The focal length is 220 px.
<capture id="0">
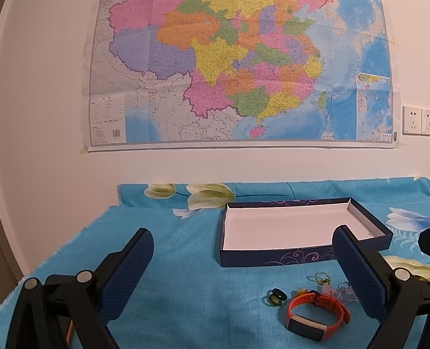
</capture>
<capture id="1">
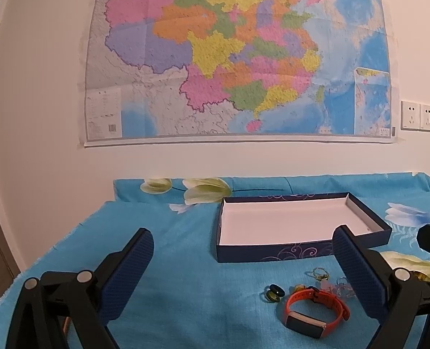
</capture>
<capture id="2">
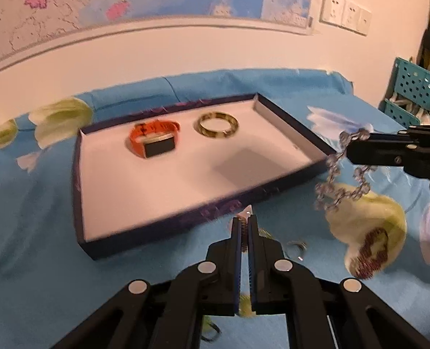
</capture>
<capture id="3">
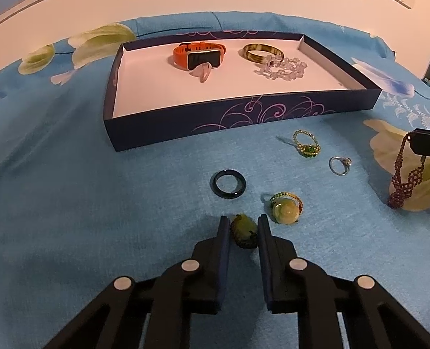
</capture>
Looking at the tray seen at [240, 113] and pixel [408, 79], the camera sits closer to the tray seen at [240, 113].
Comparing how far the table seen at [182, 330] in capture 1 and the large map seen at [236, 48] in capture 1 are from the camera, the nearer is the table.
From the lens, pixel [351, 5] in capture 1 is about 40 centimetres away.
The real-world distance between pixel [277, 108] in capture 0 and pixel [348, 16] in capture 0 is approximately 36 centimetres.
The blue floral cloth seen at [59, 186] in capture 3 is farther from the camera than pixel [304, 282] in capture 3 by 8 centimetres.
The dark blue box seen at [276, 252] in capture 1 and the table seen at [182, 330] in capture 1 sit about 17 centimetres from each other.
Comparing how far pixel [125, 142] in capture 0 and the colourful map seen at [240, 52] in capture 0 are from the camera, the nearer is the colourful map seen at [240, 52] in capture 0.
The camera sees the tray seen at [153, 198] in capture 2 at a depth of 23 centimetres.
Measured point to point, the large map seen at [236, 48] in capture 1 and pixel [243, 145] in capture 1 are 25 centimetres apart.
